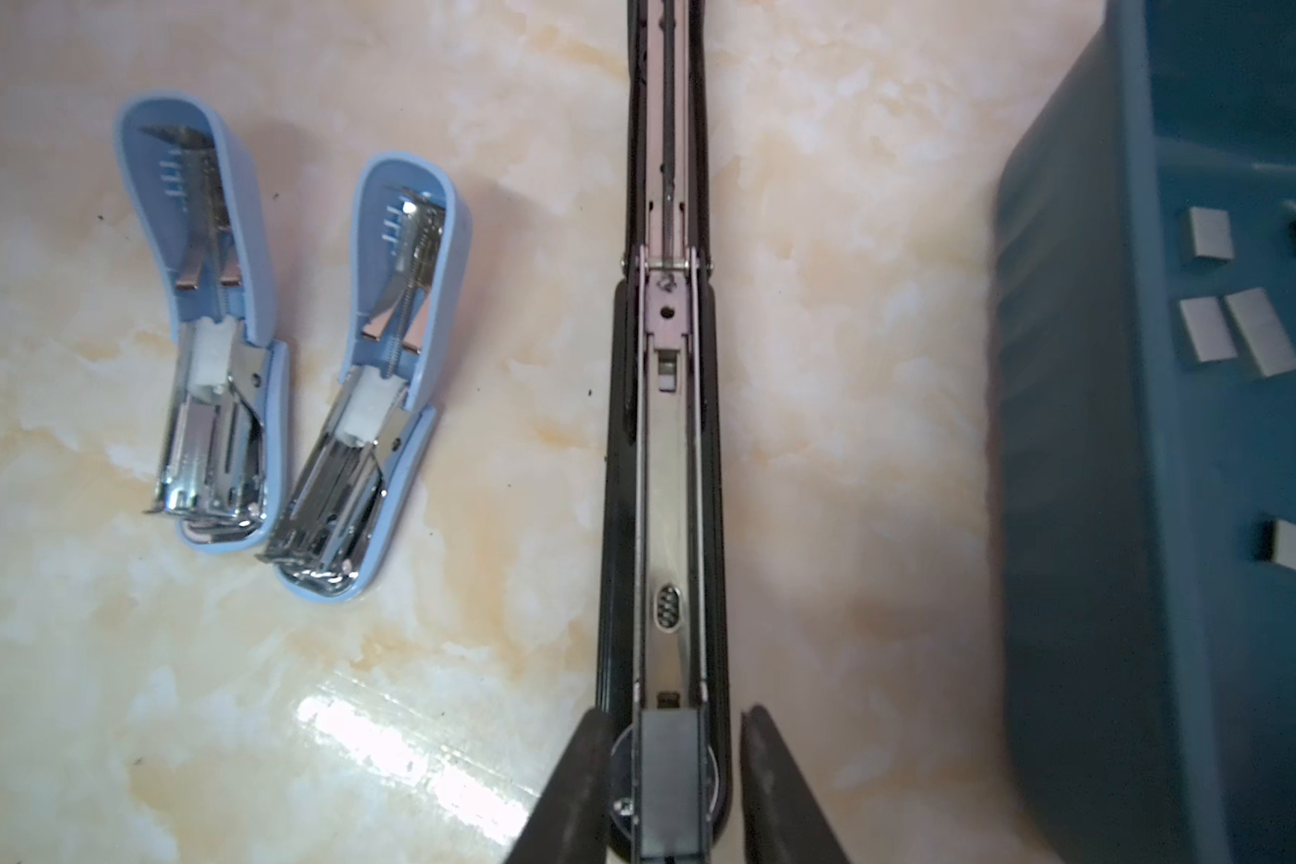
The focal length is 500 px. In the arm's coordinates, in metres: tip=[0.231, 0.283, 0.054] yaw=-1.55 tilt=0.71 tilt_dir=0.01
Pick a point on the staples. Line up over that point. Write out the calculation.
Staples: at (1261, 329)
Where the gripper would land: (667, 720)
Gap right in the picture ≈ 0.190 m
Gap up in the picture ≈ 0.098 m
Picture right, in the arm's axes = (cos(yaw), sin(yaw)) = (cos(-1.55), sin(-1.55)) = (0.021, -1.000)
Picture up, in the arm's axes = (-sin(yaw), cos(yaw)) = (1.000, 0.021)
Move = gap right * picture right + gap up * picture up = 0.190 * (0.021, -1.000) + 0.098 * (1.000, 0.021) = (0.102, -0.188) m
New position = tip + move = (0.231, 0.283) + (0.102, -0.188) = (0.333, 0.095) m
Length of the move = sqrt(0.102^2 + (-0.188)^2) = 0.214 m
Lined up to begin with (within 0.02 m)? 0.214 >= 0.02, so no
